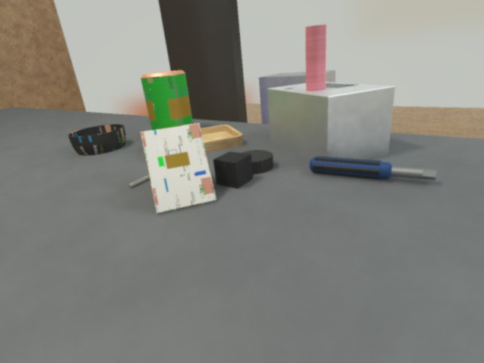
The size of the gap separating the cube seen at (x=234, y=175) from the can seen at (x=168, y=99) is 0.210 metres.
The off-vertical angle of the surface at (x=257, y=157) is 90°.
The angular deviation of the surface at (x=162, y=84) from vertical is 0°.
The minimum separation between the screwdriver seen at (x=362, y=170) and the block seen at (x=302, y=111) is 0.004 metres.
